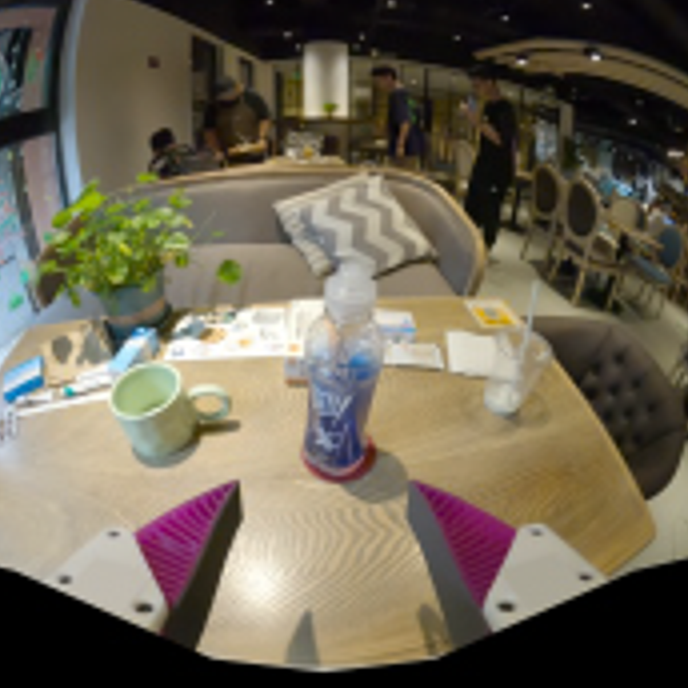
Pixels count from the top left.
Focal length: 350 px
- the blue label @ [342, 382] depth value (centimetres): 29.0
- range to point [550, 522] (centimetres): 32.8
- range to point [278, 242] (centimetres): 149.2
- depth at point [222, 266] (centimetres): 61.0
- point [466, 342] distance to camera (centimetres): 61.5
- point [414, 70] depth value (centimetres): 430.9
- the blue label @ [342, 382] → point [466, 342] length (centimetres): 39.8
